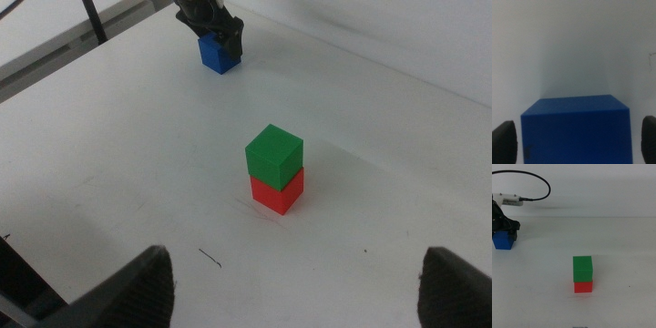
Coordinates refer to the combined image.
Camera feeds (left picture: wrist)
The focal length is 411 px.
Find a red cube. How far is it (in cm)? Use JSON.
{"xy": [277, 192], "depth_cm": 51.2}
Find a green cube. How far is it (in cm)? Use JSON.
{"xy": [274, 156], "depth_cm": 47.3}
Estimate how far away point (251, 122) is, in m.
0.663
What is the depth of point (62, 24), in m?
0.865
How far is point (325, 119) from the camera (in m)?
0.666
